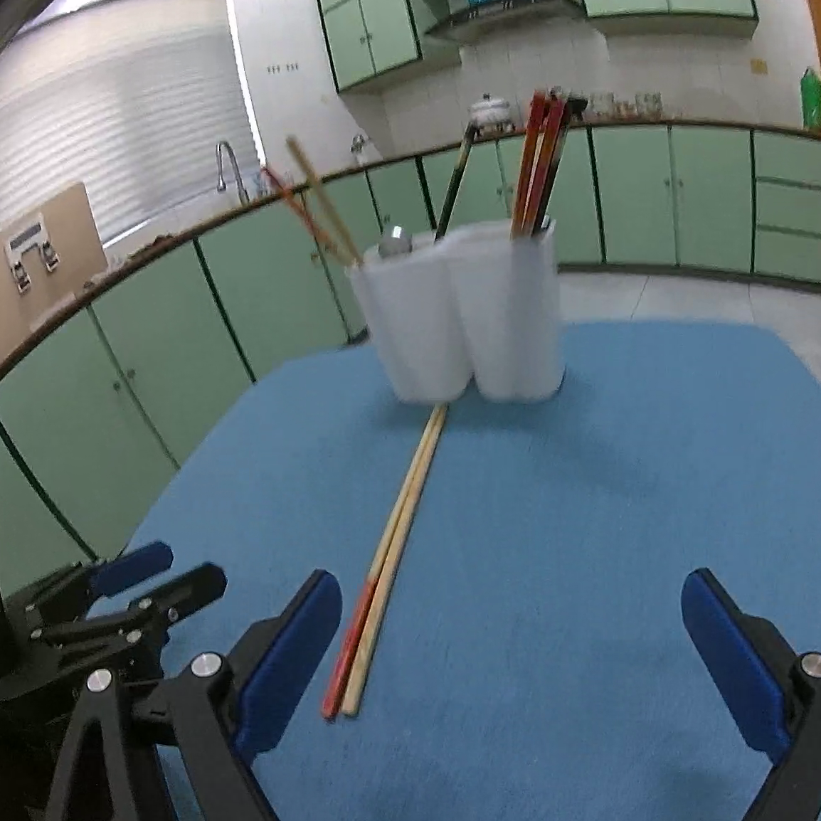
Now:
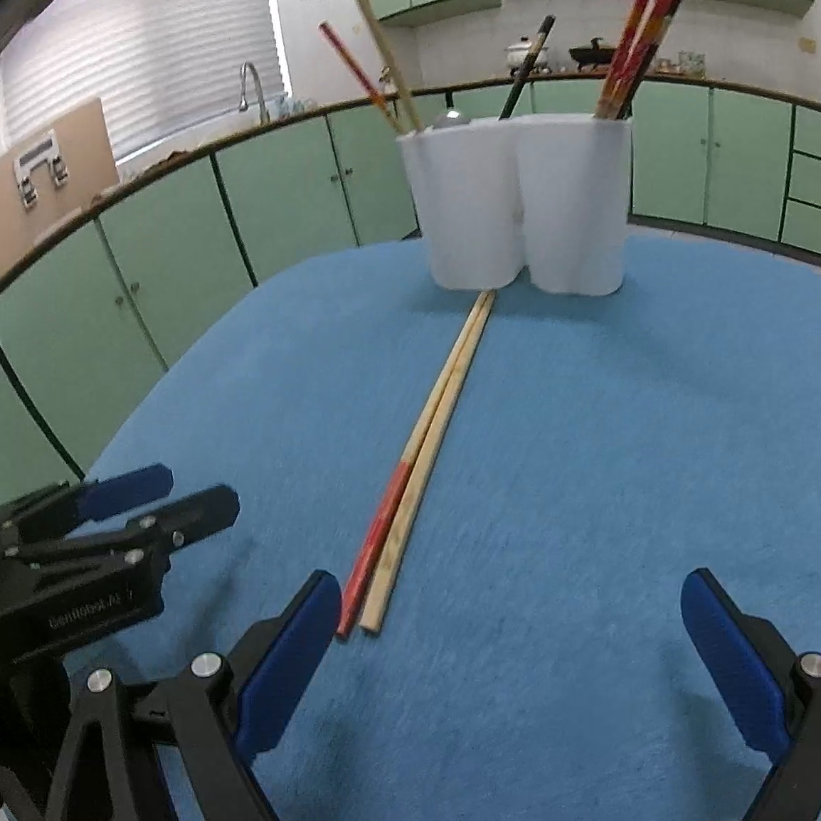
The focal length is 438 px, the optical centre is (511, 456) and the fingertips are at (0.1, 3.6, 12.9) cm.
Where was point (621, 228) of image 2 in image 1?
[557, 328]
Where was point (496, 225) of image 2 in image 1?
[442, 343]
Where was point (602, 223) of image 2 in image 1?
[536, 331]
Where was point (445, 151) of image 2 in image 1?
[388, 282]
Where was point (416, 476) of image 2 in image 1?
[379, 593]
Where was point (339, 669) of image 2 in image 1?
[329, 740]
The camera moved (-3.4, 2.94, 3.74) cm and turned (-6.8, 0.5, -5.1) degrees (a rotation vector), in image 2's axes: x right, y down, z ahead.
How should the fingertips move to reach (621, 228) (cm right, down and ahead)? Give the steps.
Same point in image 1: (557, 328)
Lens distortion: too large to triangulate
Estimated depth ≈ 24.2 cm
Right of the camera ≈ 6.9 cm
Down from the camera ≈ -14.3 cm
Offset = (right, down, depth) − fingertips = (6.9, -14.3, 24.2) − (0.1, 3.6, 12.9) = (6.8, -17.9, 11.3) cm
Would closing now pinch that exact spot? no
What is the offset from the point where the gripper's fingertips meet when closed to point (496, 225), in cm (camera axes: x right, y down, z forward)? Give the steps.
Same point in image 1: (442, 343)
Lens distortion: too large to triangulate
Estimated depth ≈ 26.0 cm
Right of the camera ≈ -1.0 cm
Down from the camera ≈ -15.3 cm
Offset = (right, down, depth) − fingertips = (-1.0, -15.3, 26.0) − (0.1, 3.6, 12.9) = (-1.1, -18.9, 13.1) cm
Would closing now pinch that exact spot? no
